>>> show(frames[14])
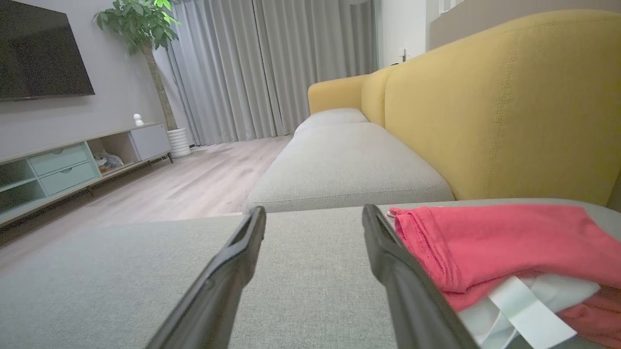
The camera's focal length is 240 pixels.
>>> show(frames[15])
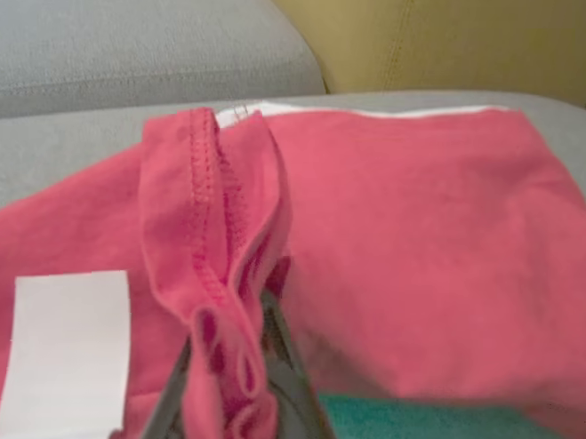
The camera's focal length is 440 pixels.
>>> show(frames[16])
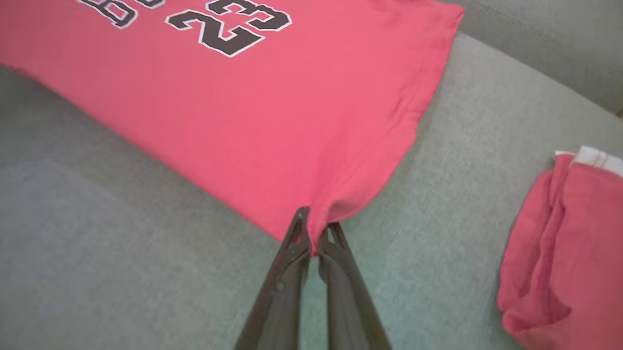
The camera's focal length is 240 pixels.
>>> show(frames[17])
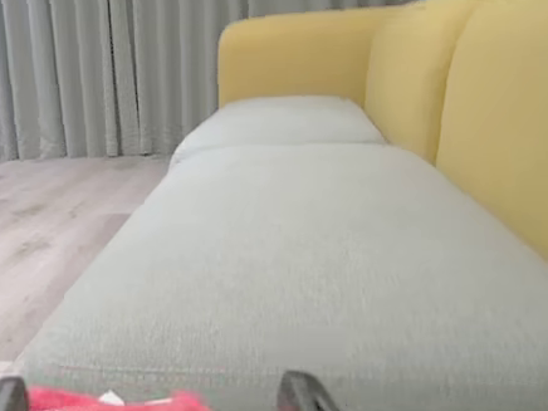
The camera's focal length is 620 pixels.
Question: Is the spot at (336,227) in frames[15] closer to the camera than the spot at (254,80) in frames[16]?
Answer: Yes

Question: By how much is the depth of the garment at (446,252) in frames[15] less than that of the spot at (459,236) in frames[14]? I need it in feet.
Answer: 0.2 feet

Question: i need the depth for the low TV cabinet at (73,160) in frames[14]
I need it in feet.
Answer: 5.8 feet

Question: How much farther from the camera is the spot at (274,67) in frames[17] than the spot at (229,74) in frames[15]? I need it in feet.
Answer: 7.9 feet

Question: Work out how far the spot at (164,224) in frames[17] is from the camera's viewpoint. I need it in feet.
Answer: 2.8 feet

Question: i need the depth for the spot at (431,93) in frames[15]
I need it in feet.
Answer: 1.3 feet

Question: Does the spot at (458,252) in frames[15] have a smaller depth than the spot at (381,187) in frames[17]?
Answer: Yes

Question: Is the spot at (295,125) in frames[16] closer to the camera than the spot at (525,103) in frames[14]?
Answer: Yes

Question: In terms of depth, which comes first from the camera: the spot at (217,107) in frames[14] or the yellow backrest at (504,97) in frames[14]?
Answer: The yellow backrest at (504,97) in frames[14]

